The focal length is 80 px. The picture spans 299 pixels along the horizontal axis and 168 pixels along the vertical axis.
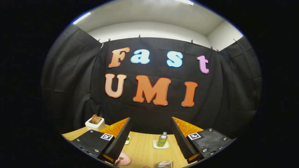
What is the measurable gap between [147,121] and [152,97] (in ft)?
1.013

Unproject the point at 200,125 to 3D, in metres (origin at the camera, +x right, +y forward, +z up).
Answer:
(0.619, 0.696, -0.557)

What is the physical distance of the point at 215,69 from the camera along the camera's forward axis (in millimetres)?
732

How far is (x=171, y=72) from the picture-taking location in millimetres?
768

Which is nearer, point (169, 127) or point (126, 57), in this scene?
point (169, 127)

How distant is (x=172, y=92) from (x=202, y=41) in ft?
4.236

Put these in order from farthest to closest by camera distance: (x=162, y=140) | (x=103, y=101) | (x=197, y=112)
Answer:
(x=103, y=101) > (x=197, y=112) > (x=162, y=140)

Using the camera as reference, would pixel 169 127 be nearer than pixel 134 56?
Yes

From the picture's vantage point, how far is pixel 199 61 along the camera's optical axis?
759mm

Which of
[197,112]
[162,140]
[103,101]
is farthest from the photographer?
[103,101]

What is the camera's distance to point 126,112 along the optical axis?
771mm

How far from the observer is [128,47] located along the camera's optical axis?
2.775ft

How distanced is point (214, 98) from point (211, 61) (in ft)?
1.871

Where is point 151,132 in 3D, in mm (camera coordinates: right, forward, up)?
(-5, 725, -593)

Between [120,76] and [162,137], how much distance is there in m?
0.786

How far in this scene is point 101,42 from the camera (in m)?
0.962

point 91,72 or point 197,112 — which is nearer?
point 197,112

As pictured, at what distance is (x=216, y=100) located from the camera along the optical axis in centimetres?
70.6

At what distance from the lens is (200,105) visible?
719 mm

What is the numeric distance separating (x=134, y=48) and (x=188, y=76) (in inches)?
29.45

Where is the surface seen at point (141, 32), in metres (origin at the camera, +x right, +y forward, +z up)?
(-0.166, 0.943, 1.036)

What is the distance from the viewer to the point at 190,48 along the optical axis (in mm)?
786

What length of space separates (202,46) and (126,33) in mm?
1246
